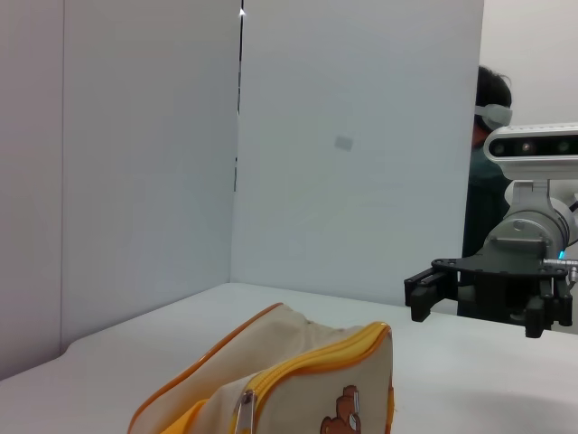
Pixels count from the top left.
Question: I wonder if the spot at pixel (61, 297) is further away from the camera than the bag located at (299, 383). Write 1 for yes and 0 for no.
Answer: 1

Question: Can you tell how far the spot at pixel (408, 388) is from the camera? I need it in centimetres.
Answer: 57.7 cm.

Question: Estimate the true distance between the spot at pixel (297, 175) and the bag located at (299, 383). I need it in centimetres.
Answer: 72.1 cm.

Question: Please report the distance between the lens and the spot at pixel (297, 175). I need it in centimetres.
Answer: 98.0 cm.

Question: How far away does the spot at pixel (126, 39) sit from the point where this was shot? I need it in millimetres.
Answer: 710 mm.

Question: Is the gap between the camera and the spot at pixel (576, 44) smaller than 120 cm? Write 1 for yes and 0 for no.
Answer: 0

